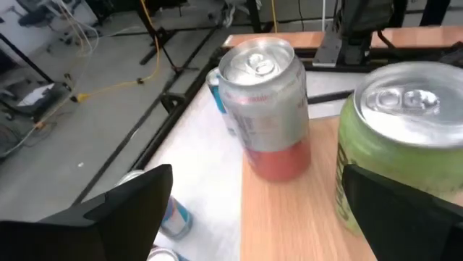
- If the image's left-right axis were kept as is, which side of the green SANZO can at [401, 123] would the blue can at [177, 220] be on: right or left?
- left
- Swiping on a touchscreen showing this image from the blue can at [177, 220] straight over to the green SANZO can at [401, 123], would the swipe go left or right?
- right
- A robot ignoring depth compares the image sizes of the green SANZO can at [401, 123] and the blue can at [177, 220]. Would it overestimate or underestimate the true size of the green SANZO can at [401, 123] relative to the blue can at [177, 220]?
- overestimate
